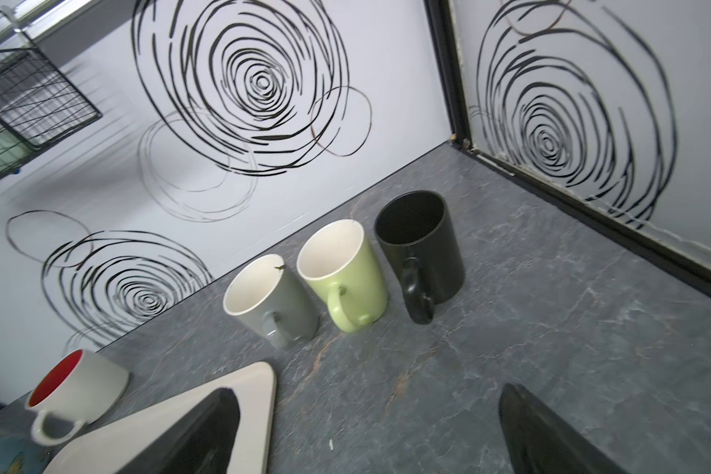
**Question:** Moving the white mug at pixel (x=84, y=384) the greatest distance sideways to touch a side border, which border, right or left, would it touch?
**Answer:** right

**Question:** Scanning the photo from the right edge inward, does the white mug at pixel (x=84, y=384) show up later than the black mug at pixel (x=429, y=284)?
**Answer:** yes

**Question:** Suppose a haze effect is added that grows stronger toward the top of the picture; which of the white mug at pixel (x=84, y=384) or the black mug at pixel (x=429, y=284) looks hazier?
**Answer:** the black mug

